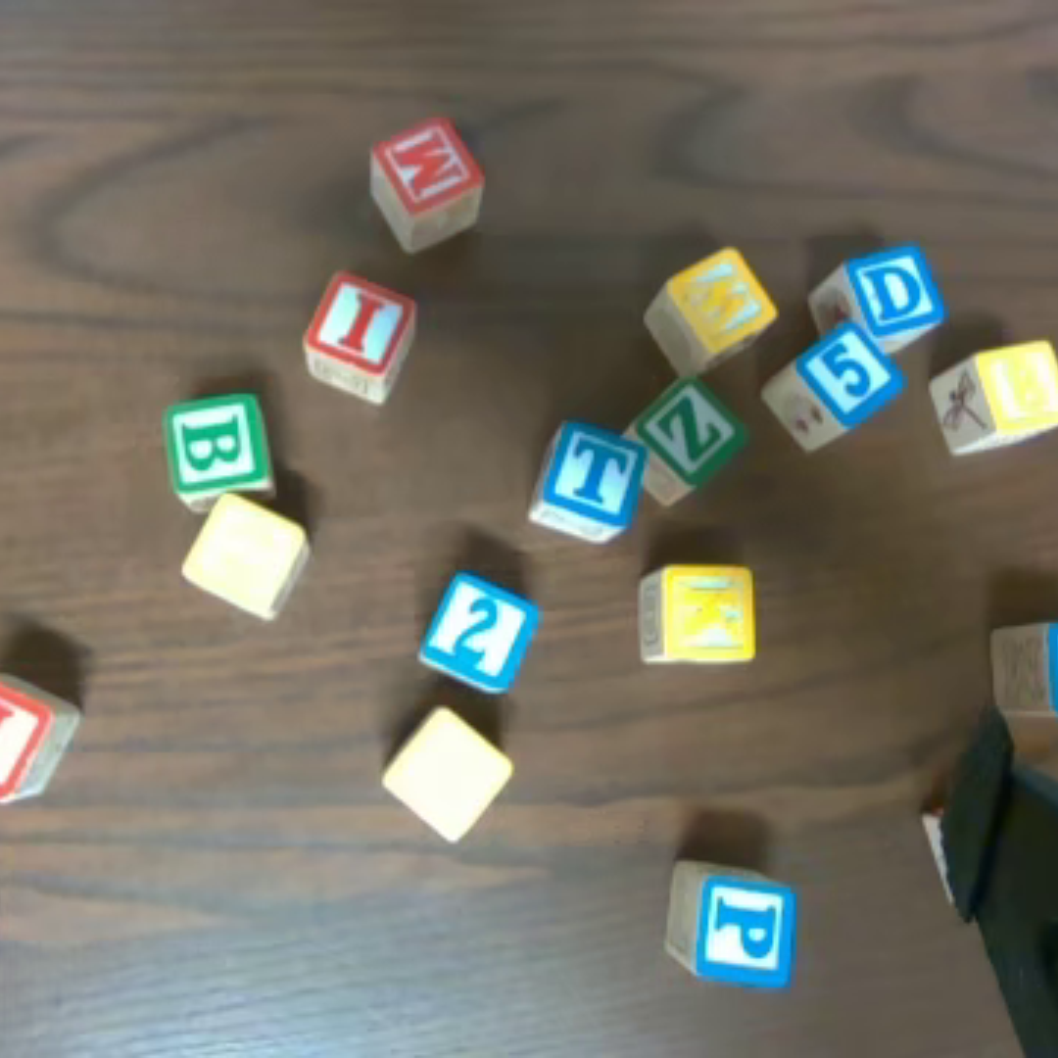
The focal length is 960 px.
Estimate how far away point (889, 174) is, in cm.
38.3
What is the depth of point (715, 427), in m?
0.323
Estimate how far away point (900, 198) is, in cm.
38.1
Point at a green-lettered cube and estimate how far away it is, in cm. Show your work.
Pixel: (216, 427)
Endpoints: (168, 460), (266, 443)
Size in the image = sqrt((266 - 168)**2 + (460 - 443)**2) = 99 px
Actual size ~ 3.2 cm
Distance from the camera = focal length * actual size / size in the image = 960 * 3.2 / 99 = 31.0 cm
